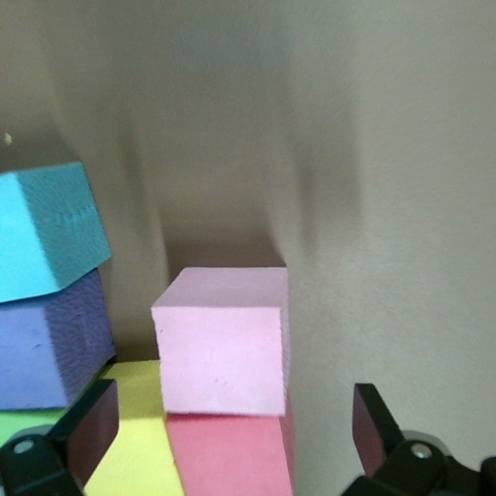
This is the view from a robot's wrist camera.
To carry something from the crimson red block at pixel (x=234, y=455) over to the light blue block at pixel (x=20, y=233), which direction in the camera image does the arm travel, right or left? Left
If y counts upward from the bottom of the image, does min(y of the light blue block at pixel (x=20, y=233), y of the pink block at pixel (x=224, y=340)) equal the y of the light blue block at pixel (x=20, y=233)? No
Where would you grab the purple block at pixel (x=26, y=341), its left or right side, to pull it in toward the middle of the image? Right
From the camera's viewpoint, would 'go right of the light blue block at pixel (x=20, y=233)' be a good hint for finding the crimson red block at pixel (x=234, y=455)? Yes
In a Cartesian frame with y pointing up over the image, would subtracting the y of the pink block at pixel (x=224, y=340) from the y of the yellow block at pixel (x=142, y=439) give a negative or positive number? Negative
If someone pokes the right side of the green block at pixel (x=5, y=430) from the camera's perspective, does it slide closer or farther with respect to the yellow block at pixel (x=142, y=439)? Farther
